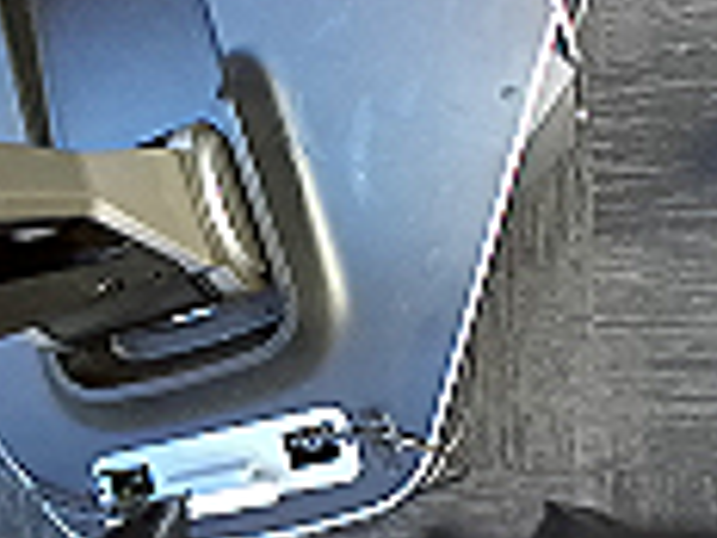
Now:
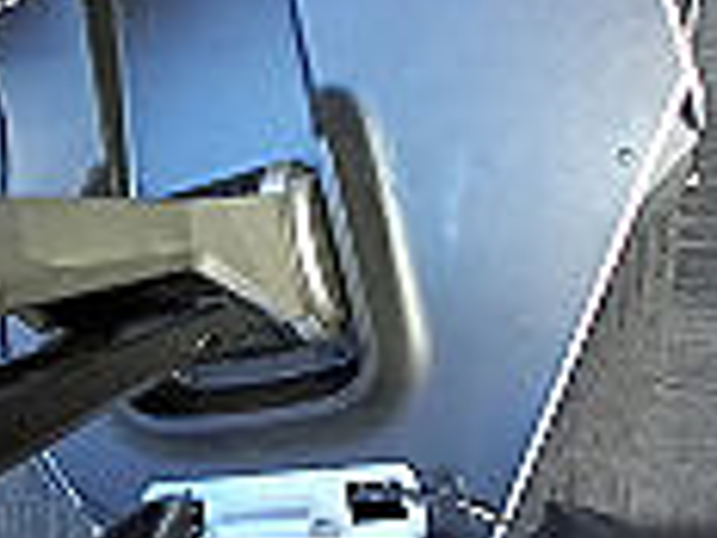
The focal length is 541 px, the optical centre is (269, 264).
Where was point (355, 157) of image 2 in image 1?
[263, 117]
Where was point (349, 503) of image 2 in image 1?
[287, 450]
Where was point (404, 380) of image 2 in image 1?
[326, 324]
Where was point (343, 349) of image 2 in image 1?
[272, 307]
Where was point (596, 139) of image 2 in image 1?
[482, 79]
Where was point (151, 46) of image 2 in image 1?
[67, 30]
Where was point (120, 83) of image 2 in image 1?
[40, 70]
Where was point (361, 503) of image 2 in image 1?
[299, 449]
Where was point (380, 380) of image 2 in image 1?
[303, 326]
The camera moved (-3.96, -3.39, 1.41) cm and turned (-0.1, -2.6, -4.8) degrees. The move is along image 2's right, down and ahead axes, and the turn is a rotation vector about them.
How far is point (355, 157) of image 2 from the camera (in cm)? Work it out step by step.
In image 1: (263, 117)
Lens distortion: small
With the camera's turn undone = (263, 117) rotated by (0.1, 2.6, 4.8) degrees = (300, 117)
Disparity in x = 300 - 355 = -55 px
Pixels from centre = 300 - 269 = 31 px
Depth = (focal length · move right - pixels from centre · move ahead) / disparity = (541 · (-3.96) - 31 · 1.41) / (-55) = (-2142.36 - 43.71) / (-55) = -2186.07 / (-55) = 39.7 cm
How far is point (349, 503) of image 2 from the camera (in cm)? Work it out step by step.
In image 1: (287, 450)
Lens distortion: small
With the camera's turn undone = (287, 450) rotated by (0.1, 2.6, 4.8) degrees = (296, 451)
Disparity in x = 296 - 349 = -53 px
Pixels from centre = 296 - 269 = 27 px
Depth = (focal length · move right - pixels from centre · move ahead) / disparity = (541 · (-3.96) - 27 · 1.41) / (-53) = (-2142.36 - 38.07) / (-53) = -2180.43 / (-53) = 41.1 cm
